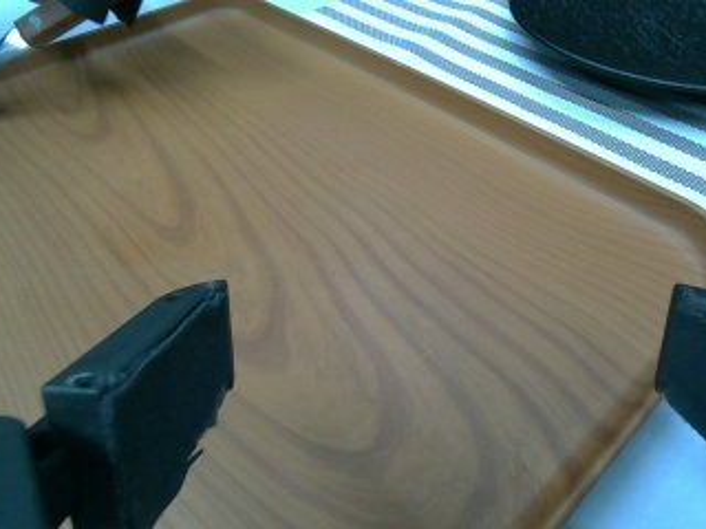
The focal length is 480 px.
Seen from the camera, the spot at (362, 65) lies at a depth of 28 centimetres.
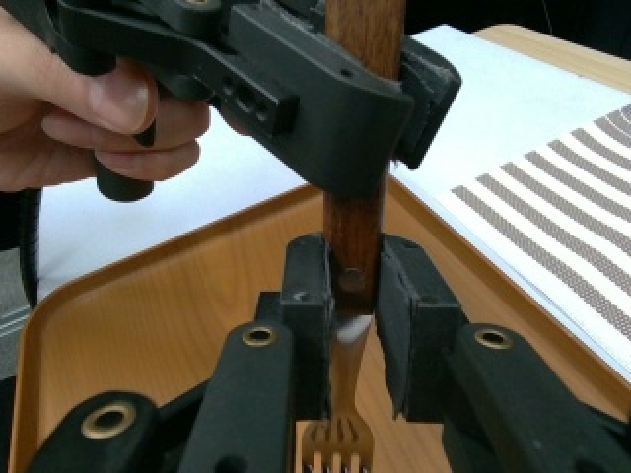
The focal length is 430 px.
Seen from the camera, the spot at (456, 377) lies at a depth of 7 centimetres.
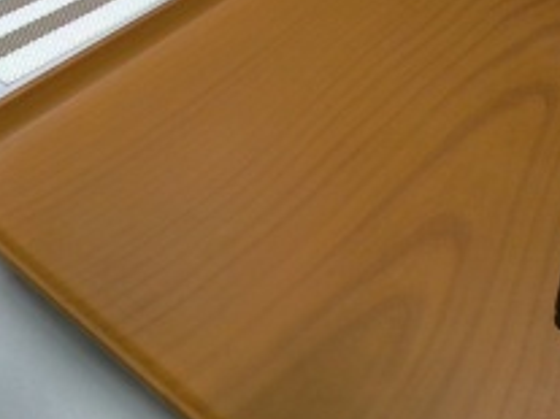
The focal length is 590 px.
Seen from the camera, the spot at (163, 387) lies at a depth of 15 centimetres.
